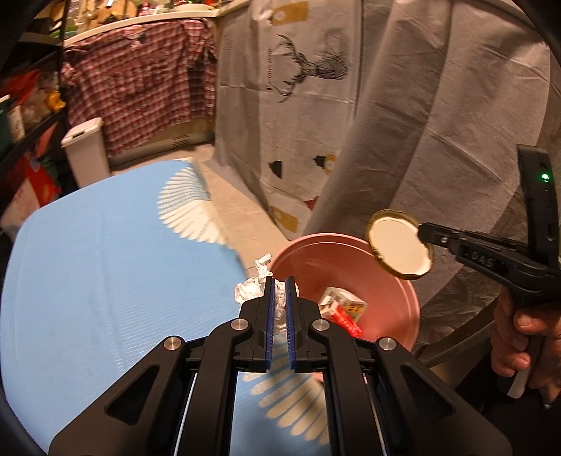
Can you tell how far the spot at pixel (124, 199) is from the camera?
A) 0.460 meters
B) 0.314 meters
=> B
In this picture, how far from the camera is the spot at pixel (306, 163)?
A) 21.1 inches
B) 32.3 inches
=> A
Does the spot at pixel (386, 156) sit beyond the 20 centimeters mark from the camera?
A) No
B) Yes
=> B
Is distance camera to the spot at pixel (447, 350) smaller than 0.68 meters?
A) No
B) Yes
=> B
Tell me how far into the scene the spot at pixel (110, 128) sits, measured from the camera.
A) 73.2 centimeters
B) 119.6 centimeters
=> A
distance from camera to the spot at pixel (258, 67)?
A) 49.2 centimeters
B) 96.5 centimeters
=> A
